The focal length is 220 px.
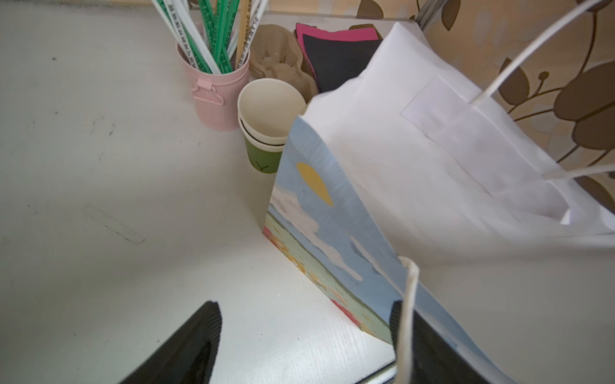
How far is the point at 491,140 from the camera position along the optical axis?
155 millimetres

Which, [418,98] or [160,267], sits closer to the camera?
[418,98]

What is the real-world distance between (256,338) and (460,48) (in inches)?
33.27

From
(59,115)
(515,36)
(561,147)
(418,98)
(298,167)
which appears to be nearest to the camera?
(298,167)

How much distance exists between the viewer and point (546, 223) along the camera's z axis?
0.537 feet

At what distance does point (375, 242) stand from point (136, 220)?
338 mm

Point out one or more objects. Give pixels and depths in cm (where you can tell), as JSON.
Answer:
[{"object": "white paper bag", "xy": [415, 159], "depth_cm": 20.2}, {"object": "handle cord", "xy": [407, 300]}]

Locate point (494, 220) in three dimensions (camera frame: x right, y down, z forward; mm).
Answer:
(167, 23, 191)

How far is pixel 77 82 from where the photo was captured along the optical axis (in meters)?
0.348

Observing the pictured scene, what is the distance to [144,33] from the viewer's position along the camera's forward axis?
0.410 metres

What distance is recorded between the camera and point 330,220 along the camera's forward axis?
14.4 centimetres

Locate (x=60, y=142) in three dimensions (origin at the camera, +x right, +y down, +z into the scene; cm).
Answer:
(-36.0, -6.7, 31.2)

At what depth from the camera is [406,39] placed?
138 mm

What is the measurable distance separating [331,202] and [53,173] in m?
0.408

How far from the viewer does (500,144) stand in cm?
15.3

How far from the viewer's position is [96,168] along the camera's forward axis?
31.2 centimetres

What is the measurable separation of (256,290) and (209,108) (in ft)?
0.882

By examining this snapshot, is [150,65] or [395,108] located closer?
[395,108]
